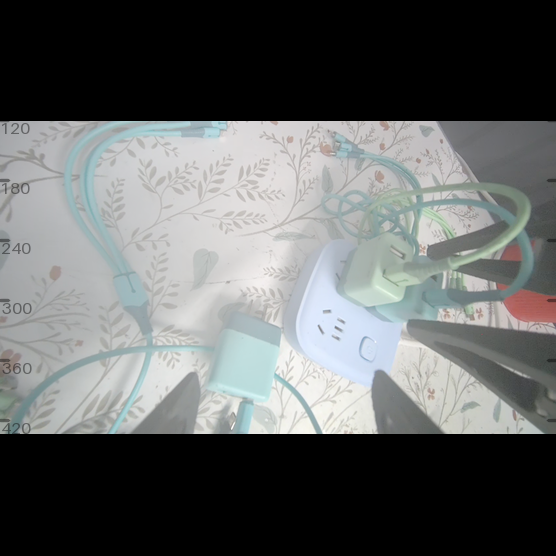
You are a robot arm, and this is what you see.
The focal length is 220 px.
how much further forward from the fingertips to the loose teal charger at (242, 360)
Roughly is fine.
4 centimeters
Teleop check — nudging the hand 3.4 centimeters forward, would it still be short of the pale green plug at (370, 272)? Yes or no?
yes
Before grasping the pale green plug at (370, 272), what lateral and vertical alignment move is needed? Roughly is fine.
right 6 centimeters and up 2 centimeters
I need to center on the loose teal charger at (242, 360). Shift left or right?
left
